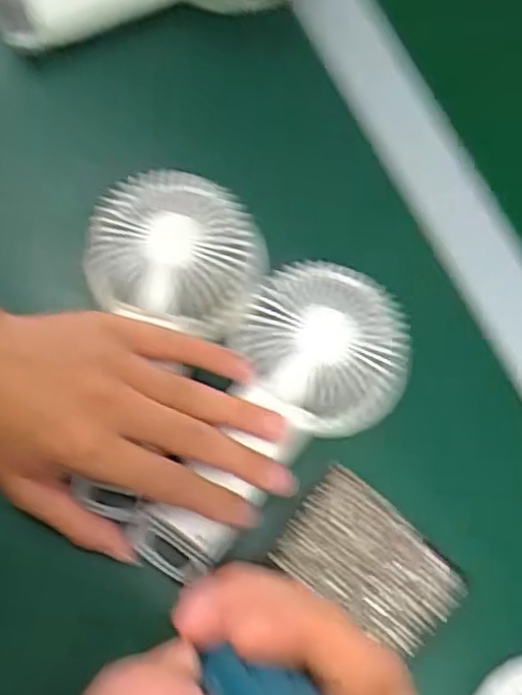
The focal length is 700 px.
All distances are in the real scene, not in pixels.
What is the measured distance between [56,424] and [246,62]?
0.737ft

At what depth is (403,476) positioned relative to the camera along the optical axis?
475mm

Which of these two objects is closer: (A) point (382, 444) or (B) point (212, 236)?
(B) point (212, 236)

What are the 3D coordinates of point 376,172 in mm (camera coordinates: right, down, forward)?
(64, -96, 402)

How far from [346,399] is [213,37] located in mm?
220

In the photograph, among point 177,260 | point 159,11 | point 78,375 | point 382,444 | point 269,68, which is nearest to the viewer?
point 78,375

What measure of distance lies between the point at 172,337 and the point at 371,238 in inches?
6.29

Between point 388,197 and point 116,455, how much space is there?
21.3 centimetres

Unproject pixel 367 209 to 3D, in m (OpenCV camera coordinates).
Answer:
(0.063, -0.081, 0.428)

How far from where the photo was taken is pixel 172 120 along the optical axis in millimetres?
476

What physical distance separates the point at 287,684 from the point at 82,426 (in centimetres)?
16.4

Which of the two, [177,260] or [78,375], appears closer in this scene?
[78,375]

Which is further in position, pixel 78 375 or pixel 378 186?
pixel 378 186

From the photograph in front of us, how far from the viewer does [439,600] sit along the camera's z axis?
0.342 m

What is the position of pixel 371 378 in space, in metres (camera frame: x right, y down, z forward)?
(0.056, 0.017, 0.355)

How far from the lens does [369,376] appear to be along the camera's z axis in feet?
1.166

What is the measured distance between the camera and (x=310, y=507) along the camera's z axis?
0.353m

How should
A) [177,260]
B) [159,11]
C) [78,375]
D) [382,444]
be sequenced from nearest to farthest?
[78,375], [177,260], [159,11], [382,444]

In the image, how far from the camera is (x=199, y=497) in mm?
328

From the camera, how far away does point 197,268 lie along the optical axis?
0.360m

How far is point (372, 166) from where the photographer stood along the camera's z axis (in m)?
0.401

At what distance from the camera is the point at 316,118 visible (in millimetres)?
402

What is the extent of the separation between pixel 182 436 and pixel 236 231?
4.35 inches
